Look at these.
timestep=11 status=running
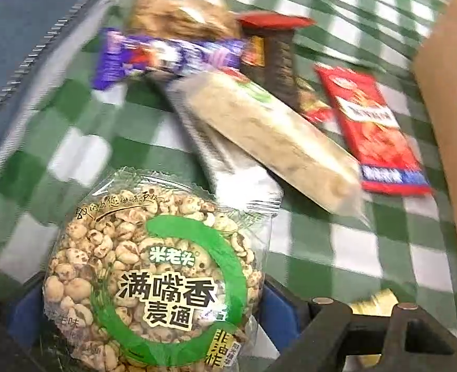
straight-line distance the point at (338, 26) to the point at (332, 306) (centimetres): 37.4
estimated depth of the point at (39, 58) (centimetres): 22.7
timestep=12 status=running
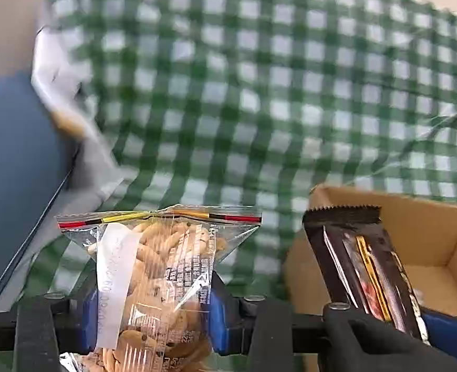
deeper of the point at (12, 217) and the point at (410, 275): point at (410, 275)
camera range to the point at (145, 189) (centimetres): 62.5
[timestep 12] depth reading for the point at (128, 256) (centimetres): 13.7
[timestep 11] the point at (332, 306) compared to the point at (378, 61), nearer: point at (332, 306)
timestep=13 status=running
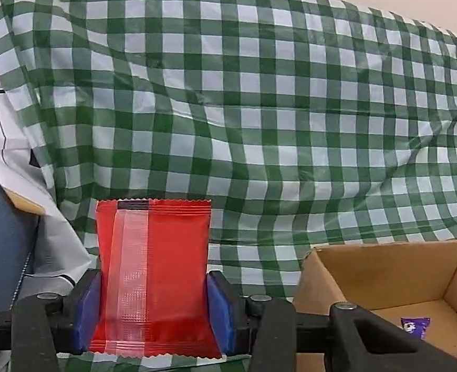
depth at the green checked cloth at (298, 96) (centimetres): 63.7
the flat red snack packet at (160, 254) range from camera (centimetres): 14.9
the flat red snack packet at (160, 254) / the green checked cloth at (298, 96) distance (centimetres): 53.8
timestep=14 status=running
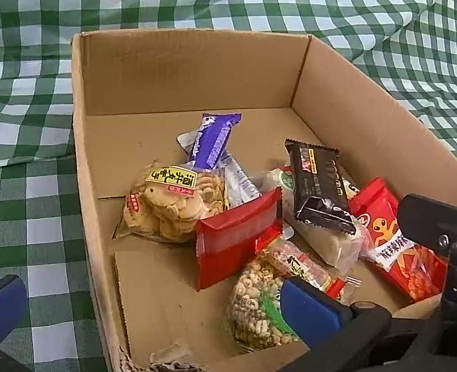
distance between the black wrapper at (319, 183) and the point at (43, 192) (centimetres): 26.1
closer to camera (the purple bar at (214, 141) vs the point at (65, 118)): purple bar at (214, 141)
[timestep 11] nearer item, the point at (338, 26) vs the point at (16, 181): point at (16, 181)
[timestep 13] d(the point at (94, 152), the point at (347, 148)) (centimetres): 42.6
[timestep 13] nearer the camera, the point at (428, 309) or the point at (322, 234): point at (428, 309)
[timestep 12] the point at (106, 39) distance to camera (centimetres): 56.8
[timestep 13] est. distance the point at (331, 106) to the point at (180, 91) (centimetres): 26.4
